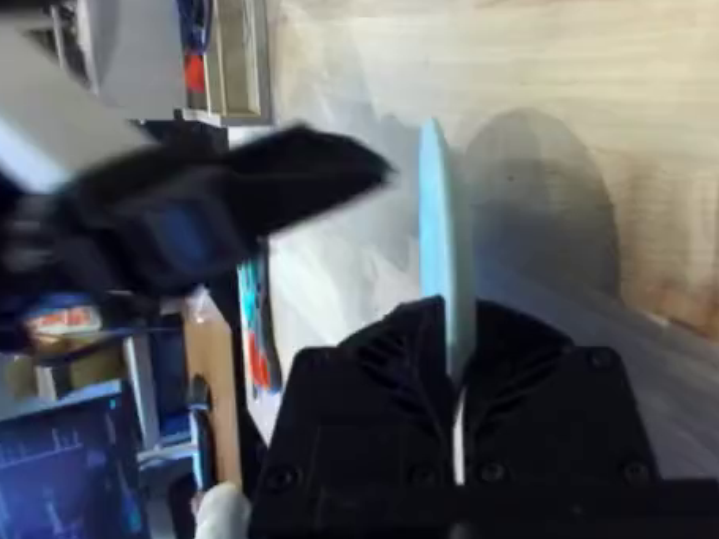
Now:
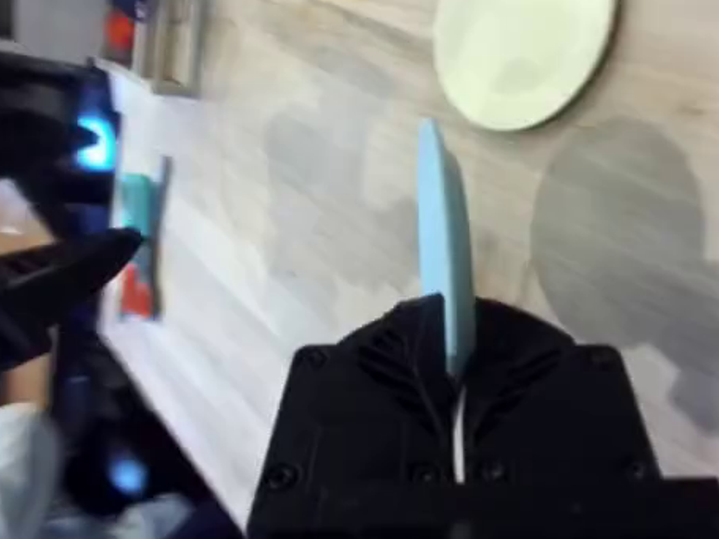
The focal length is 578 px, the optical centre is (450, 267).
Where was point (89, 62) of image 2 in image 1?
[177, 115]
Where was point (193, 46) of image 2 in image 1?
[258, 65]
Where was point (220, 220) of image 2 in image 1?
[308, 260]
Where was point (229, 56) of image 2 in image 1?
[290, 58]
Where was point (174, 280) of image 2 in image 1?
[285, 342]
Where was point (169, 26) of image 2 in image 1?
[231, 46]
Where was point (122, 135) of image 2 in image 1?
hidden
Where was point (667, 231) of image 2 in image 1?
out of view
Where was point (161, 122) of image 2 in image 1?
hidden
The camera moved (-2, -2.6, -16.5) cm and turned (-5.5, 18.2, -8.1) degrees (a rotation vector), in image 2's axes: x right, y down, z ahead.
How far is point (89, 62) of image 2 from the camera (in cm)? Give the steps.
In image 1: (177, 115)
Lens distortion: small
With the camera's turn undone = (177, 115) rotated by (5.5, -18.2, 8.1) degrees = (-77, -56)
Parallax in x = -77 − 89 = -166 px
Pixels from centre = -77 − 450 = -527 px
Depth = (focal length × move right − pixels from centre × move ahead) ÷ parallax = (578 × (-2) − (-527) × (-16.5)) ÷ (-166) = (-1156 − 8695.5) ÷ (-166) = -9851.5 ÷ (-166) = 59.3 cm
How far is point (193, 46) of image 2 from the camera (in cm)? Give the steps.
In image 1: (258, 65)
Lens distortion: small
With the camera's turn undone = (258, 65) rotated by (5.5, -18.2, 8.1) degrees = (51, -89)
Parallax in x = 51 − 193 = -142 px
Pixels from centre = 51 − 450 = -399 px
Depth = (focal length × move right − pixels from centre × move ahead) ÷ parallax = (578 × (-2) − (-399) × (-16.5)) ÷ (-142) = (-1156 − 6583.5) ÷ (-142) = -7739.5 ÷ (-142) = 54.5 cm
